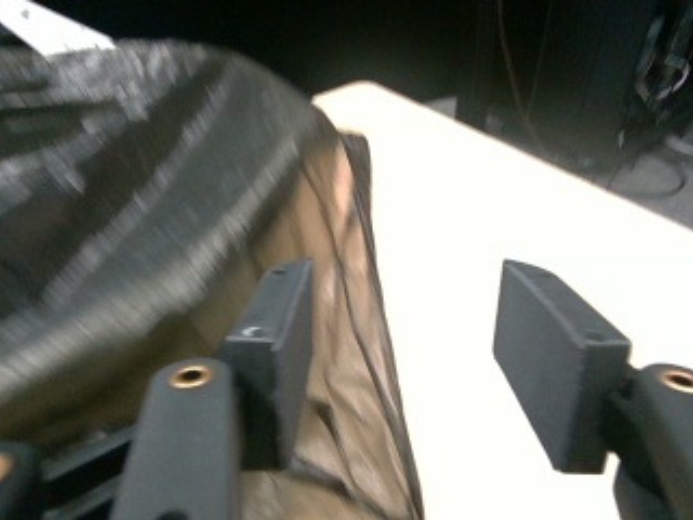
Looking through the camera, the surface at (x=442, y=343) is about 324 millimeters away.
Looking through the camera, the surface at (x=590, y=276) is about 358 millimeters away.
Looking through the camera, the surface at (x=535, y=87) is about 1524 millimeters away.
Looking through the camera, the surface at (x=438, y=375) is about 305 millimeters away.
Looking through the camera, the surface at (x=356, y=55) is about 1415 millimeters away.
Looking through the camera, the surface at (x=529, y=98) is about 1555 millimeters away.
From where the picture was taken, the surface at (x=691, y=479) is about 47 millimeters away.
